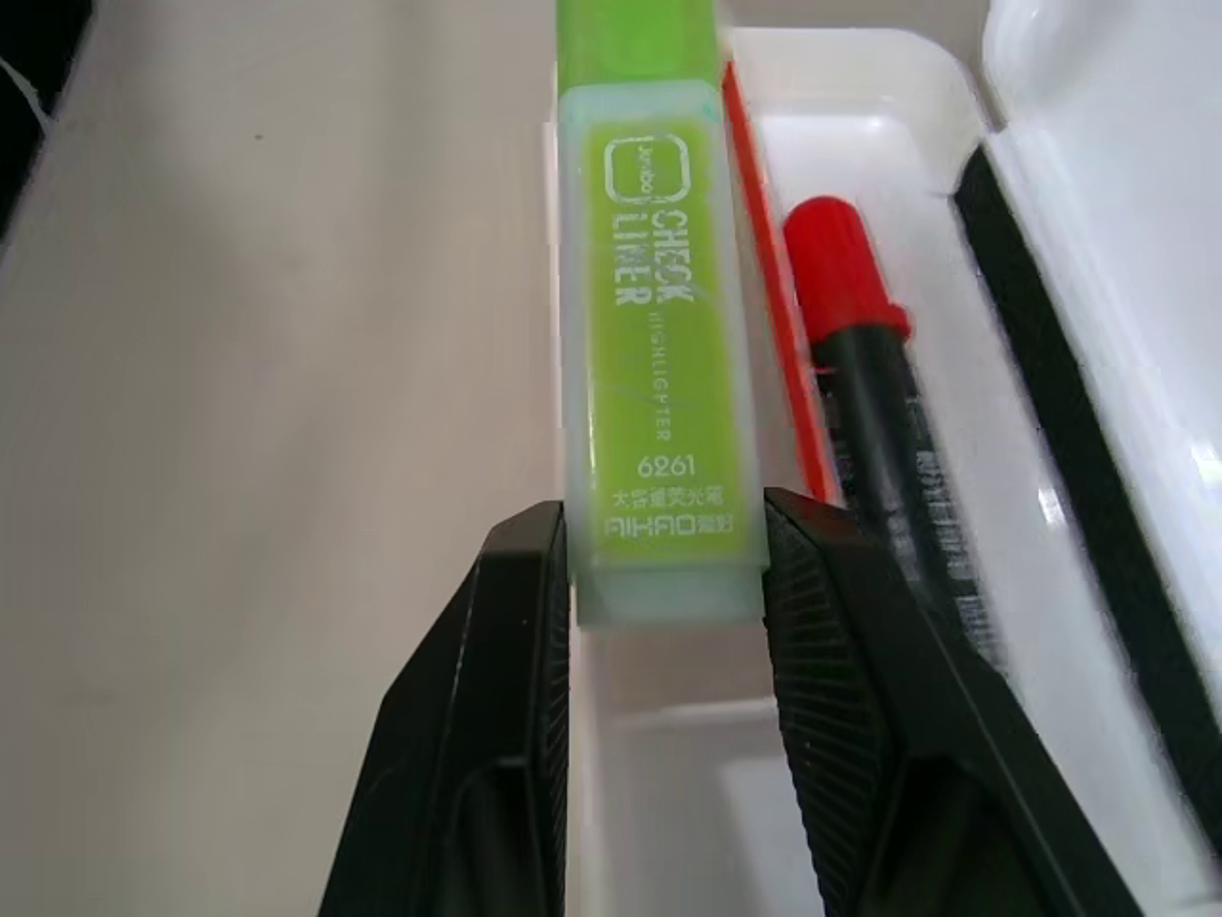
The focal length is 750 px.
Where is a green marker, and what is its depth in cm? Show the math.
Pixel: (659, 327)
Edges: (560, 315), (741, 304)
Size in the image = √((741 − 560)² + (315 − 304)²) = 181 px
True size ≈ 2.3 cm
Depth = focal length × true size ÷ size in the image = 750 × 2.3 ÷ 181 = 9.5 cm
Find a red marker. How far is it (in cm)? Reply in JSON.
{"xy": [860, 365], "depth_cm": 13.7}
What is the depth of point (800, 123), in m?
0.174
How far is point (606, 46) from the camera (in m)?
0.107
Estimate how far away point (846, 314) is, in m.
0.142
